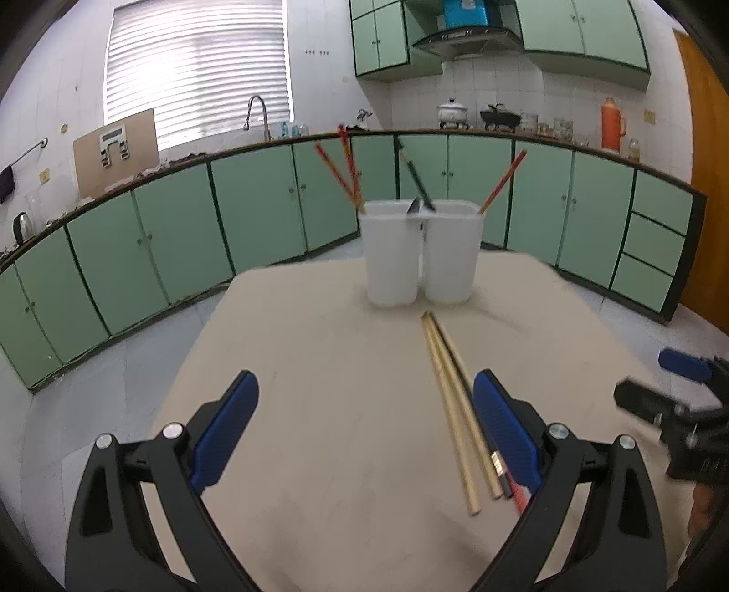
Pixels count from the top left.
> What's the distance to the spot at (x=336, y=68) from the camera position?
around 183.2 cm
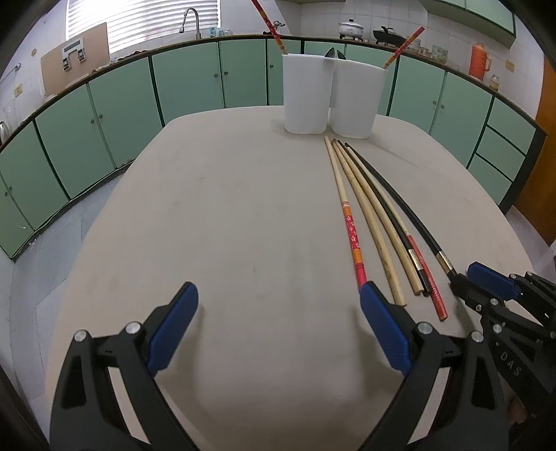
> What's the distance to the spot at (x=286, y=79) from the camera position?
around 24.2 cm
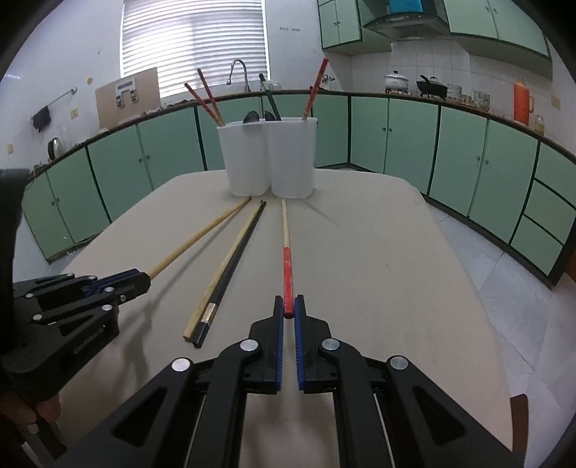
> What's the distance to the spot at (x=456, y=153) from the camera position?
around 104.3 cm
